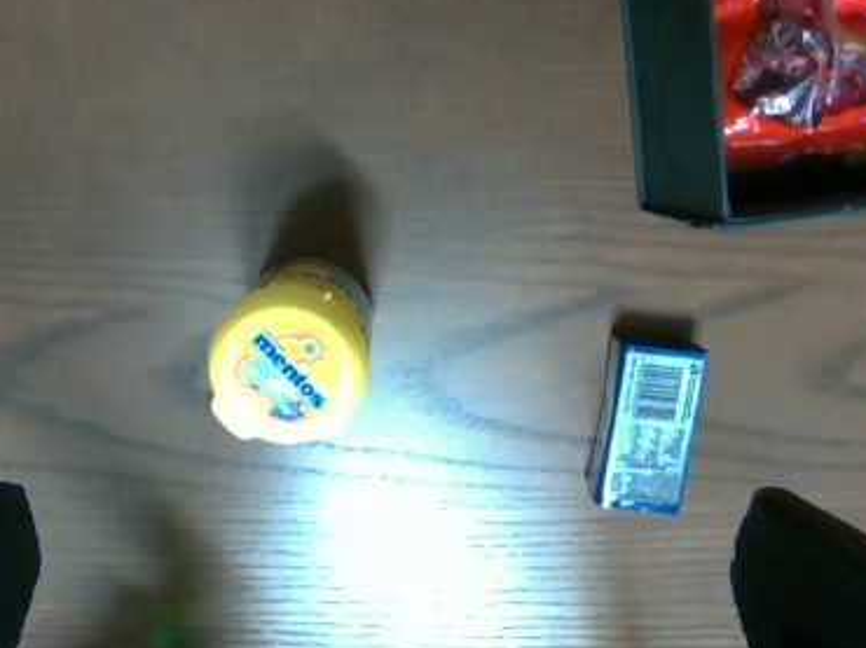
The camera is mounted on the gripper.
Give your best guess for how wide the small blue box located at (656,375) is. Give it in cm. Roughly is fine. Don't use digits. four centimetres
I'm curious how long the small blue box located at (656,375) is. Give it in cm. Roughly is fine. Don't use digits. eight centimetres
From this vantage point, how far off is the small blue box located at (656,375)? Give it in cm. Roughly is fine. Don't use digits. thirty-three centimetres
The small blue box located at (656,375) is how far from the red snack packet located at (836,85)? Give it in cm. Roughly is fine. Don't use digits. fourteen centimetres
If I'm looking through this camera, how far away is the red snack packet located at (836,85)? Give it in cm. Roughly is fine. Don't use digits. twenty-eight centimetres
